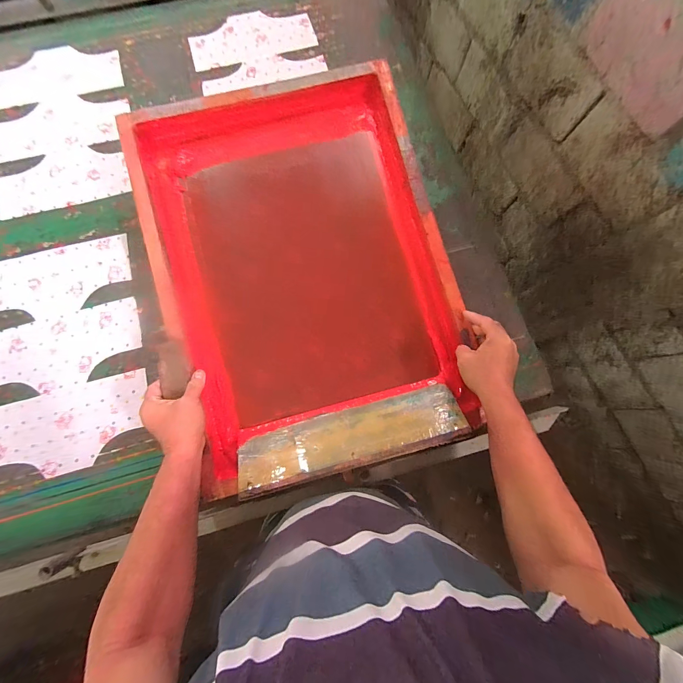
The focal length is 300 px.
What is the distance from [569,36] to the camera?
3.113 ft

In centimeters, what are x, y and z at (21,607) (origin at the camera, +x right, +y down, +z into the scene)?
(-130.6, 108.7, 122.2)

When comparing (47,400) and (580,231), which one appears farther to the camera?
(580,231)

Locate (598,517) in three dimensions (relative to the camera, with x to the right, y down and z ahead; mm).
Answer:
(1341, 915, 1559)

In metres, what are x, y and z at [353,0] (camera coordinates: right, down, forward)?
(0.031, -0.893, 0.783)

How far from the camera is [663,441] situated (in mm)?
1197

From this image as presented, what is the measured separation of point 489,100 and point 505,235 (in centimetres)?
58.2

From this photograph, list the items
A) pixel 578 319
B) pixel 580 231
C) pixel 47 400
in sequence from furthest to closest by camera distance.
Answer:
pixel 578 319
pixel 580 231
pixel 47 400

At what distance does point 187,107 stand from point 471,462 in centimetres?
90.4

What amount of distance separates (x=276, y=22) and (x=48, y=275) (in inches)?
33.36

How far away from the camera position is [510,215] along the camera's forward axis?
1436 millimetres

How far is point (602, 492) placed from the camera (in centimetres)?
151.3

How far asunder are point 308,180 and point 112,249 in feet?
1.459

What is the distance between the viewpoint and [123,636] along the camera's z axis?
12.79 inches

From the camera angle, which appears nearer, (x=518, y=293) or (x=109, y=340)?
(x=109, y=340)

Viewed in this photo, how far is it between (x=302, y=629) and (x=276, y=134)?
2.524 feet

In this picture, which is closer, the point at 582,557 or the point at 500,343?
the point at 582,557

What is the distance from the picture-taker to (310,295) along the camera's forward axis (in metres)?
0.581

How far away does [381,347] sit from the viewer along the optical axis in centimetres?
56.7

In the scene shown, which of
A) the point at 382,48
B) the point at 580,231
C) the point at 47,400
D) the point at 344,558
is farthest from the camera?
the point at 580,231

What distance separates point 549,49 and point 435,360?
123.4cm

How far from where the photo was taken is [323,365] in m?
0.573

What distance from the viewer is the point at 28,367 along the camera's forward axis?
594mm
